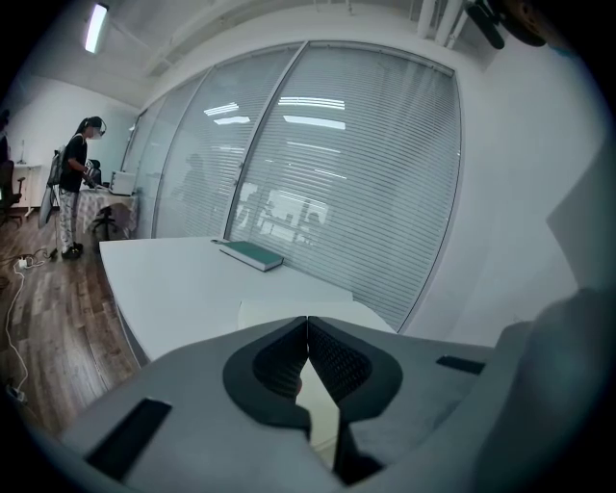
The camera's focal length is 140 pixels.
Input: The book near (251, 253) — depth?
A) 59.2 cm
B) 86.8 cm
C) 40.4 cm
Output: A
Input: Please identify which of the point at (289, 298) and the point at (346, 193) is nearest the camera.
A) the point at (346, 193)
B) the point at (289, 298)
Output: B
Input: Work out whether the point at (346, 254) or the point at (222, 228) is the more distant one.
A) the point at (346, 254)
B) the point at (222, 228)
Output: B
Input: Range to the point at (209, 128)?
A) 133.2 cm
B) 75.9 cm
Output: B
Input: For this image, determine the depth of the point at (325, 272).
A) 92.0 cm
B) 65.6 cm
Output: B
Input: Tell me how far into the scene the point at (415, 185) sits, measured from the camera.
A) 87.1 cm
B) 52.5 cm
Output: B
Input: How much distance lies between the point at (415, 185) and the point at (346, 193), point to point?
A) 31.1 cm
B) 93.3 cm
C) 64.7 cm
D) 44.8 cm
Output: A
